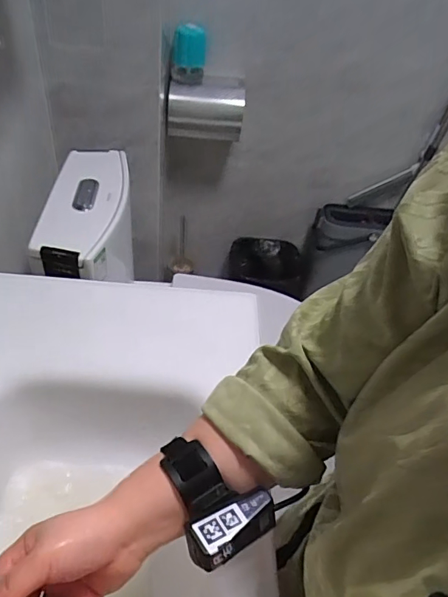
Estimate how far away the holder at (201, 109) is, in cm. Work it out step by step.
Opposite edges: (166, 108), (245, 108)
Real size ≈ 21.6 cm
Size in the image = 245 - 166 = 79 px
Focal length ≈ 460 px
Distance = focal length * real size / size in the image = 460 * 21.6 / 79 = 125.8 cm
